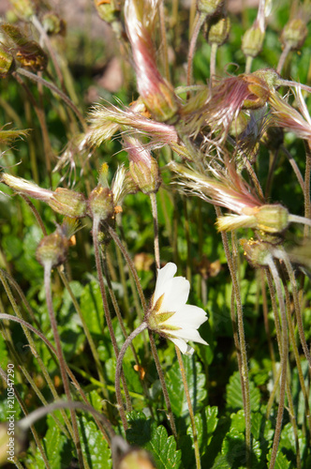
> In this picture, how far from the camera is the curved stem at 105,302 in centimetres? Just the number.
24.7
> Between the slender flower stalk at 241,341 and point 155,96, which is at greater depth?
slender flower stalk at 241,341
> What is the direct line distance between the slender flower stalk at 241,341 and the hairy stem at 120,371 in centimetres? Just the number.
4.1
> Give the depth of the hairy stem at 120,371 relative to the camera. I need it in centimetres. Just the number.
26.1
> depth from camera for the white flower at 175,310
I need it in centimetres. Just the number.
24.4
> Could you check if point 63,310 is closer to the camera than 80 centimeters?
Yes
